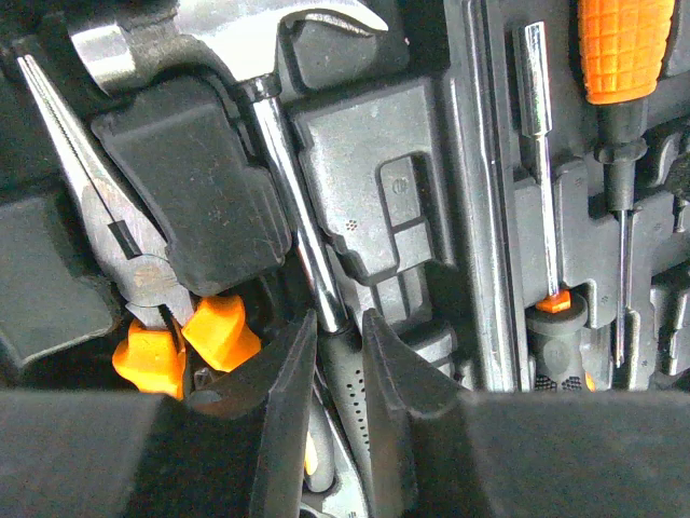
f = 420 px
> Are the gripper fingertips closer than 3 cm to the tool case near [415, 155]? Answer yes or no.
no
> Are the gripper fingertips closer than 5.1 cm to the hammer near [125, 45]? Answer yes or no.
no
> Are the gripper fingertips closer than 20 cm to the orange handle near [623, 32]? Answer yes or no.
yes
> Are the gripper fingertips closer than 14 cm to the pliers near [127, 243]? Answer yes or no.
yes
